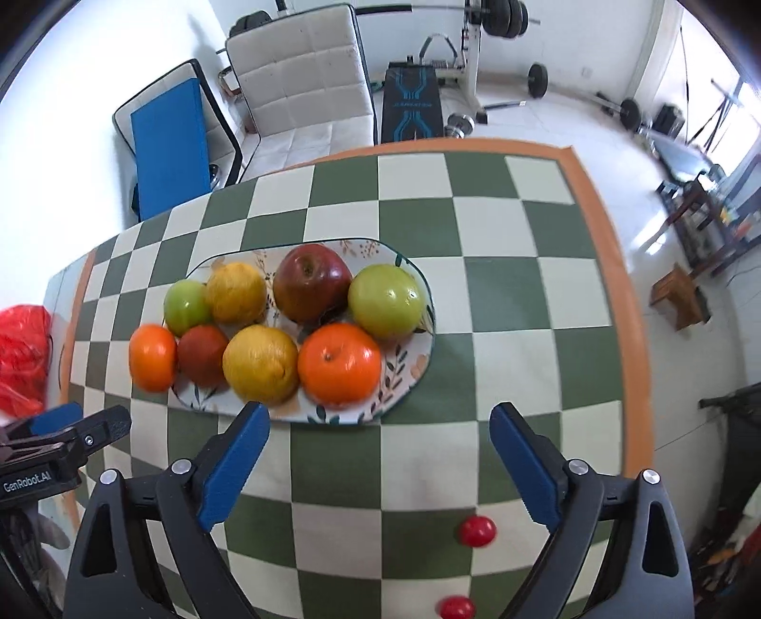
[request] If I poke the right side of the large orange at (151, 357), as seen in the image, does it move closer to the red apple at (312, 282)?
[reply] No
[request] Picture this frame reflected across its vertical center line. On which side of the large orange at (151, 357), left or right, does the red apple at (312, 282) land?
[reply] Left
